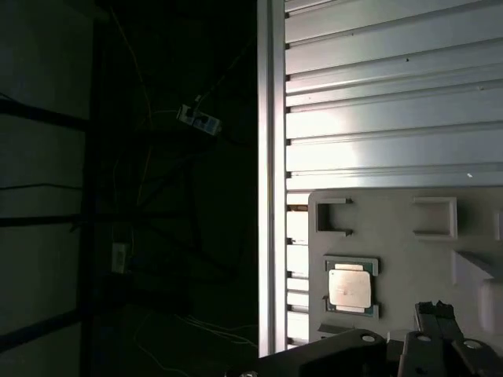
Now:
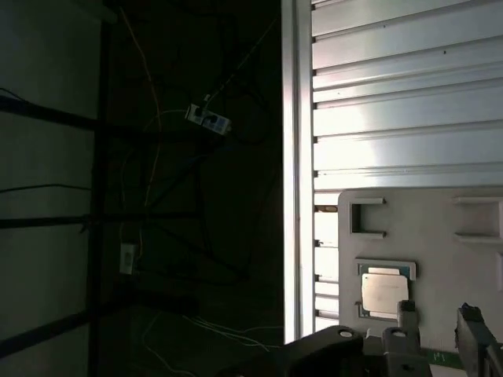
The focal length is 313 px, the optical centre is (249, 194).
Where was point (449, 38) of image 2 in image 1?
[411, 47]
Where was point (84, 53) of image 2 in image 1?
[76, 52]
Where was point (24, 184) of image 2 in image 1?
[15, 183]
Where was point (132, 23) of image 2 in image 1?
[124, 23]
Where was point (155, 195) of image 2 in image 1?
[146, 194]
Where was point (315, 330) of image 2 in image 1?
[287, 325]
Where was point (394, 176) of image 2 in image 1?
[360, 177]
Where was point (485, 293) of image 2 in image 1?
[442, 287]
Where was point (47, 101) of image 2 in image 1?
[38, 101]
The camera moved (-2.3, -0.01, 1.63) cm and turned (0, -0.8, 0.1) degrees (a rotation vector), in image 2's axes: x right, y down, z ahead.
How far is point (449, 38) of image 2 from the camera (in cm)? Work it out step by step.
Match in image 1: (411, 47)
Lens distortion: small
Without the rotation = (411, 47) rotated by (0, 0.8, -0.1) degrees = (416, 46)
Parallax in x = 416 - 449 = -33 px
Pixels from centre = 416 - 249 = 167 px
Depth = (focal length · move right - pixels from centre · move ahead) / parallax = (313 · (-2.3) - 167 · 1.63) / (-33) = (-719.9 - 272.21) / (-33) = -992.11 / (-33) = 30.1 cm
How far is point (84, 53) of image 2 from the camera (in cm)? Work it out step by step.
Match in image 1: (76, 52)
Lens distortion: small
Without the rotation = (76, 52) rotated by (0, 0.8, -0.1) degrees = (81, 53)
Parallax in x = 81 - 84 = -3 px, too small to triangulate
Depth by eye ≈ 160.9 cm
